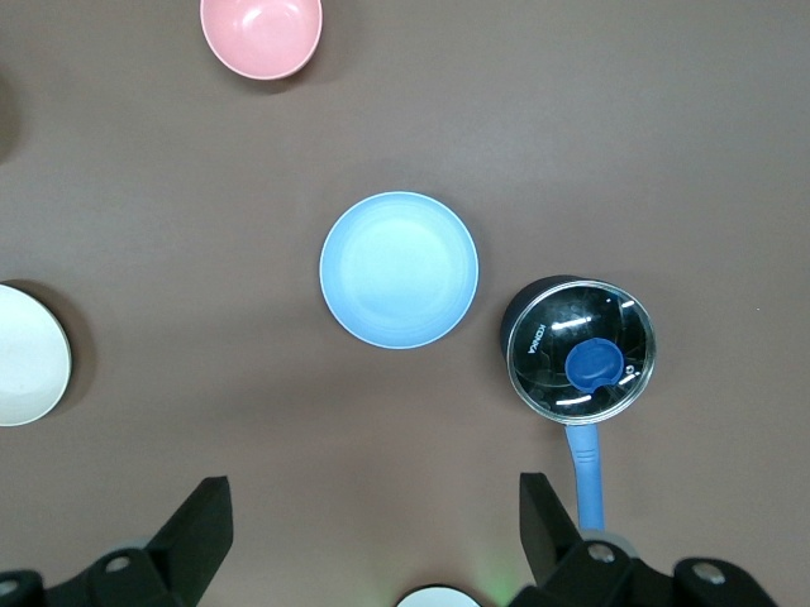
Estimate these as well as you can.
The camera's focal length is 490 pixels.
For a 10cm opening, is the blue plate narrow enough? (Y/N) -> N
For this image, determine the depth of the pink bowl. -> The camera depth at the pink bowl is 58.2cm.
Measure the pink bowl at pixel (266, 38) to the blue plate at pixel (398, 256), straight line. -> The estimated distance from the blue plate at pixel (398, 256) to the pink bowl at pixel (266, 38) is 30.5cm.
